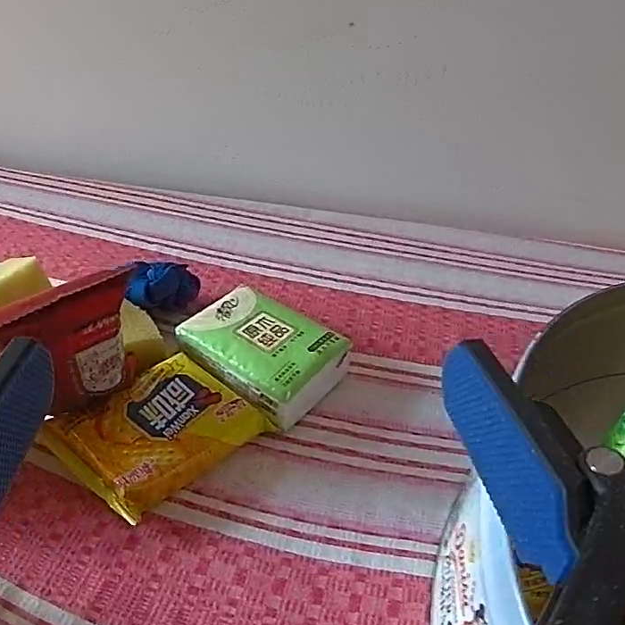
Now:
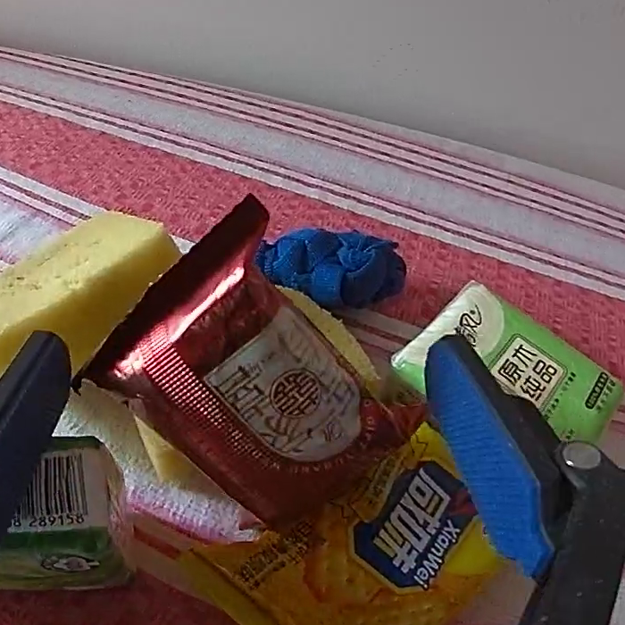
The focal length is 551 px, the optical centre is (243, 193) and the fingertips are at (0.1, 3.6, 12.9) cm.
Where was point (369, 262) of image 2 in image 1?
[164, 275]
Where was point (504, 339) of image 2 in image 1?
[251, 314]
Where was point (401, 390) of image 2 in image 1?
[183, 349]
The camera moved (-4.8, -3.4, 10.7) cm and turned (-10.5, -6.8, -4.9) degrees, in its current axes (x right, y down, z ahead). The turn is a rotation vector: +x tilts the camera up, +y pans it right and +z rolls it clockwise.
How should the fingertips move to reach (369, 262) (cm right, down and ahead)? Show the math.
In image 1: (164, 275)
Lens distortion: small
With the camera's turn undone = (164, 275) rotated by (10.5, 6.8, 4.9) degrees = (228, 169)
Disparity in x = 228 - 369 = -141 px
Pixels from centre = 228 - 243 = -15 px
Depth = (focal length * move right - pixels from centre * move ahead) / disparity = (551 * (-4.8) - (-15) * 10.7) / (-141) = (-2644.8 - (-160.5)) / (-141) = -2484.3 / (-141) = 17.6 cm
Right of the camera = (x - centre x) * depth / focal length = (369 - 243) * 17.6 / 551 = 4.0 cm
Down from the camera = (y - centre y) * depth / focal length = (262 - 193) * 17.6 / 551 = 2.2 cm
From the fingertips = (right, down, depth) - fingertips = (4.0, 2.2, 17.6) - (0.1, 3.6, 12.9) = (3.9, -1.4, 4.7) cm
Would closing now pinch that exact spot? no
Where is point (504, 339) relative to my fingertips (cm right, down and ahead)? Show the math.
In image 1: (251, 314)
Lens distortion: too large to triangulate
Depth by eye: about 14.6 cm
Right of the camera: about 7.7 cm
Down from the camera: about 4.3 cm
From the fingertips = (right, down, depth) - fingertips = (7.7, 4.3, 14.6) - (0.1, 3.6, 12.9) = (7.6, 0.7, 1.7) cm
Would closing now pinch that exact spot? no
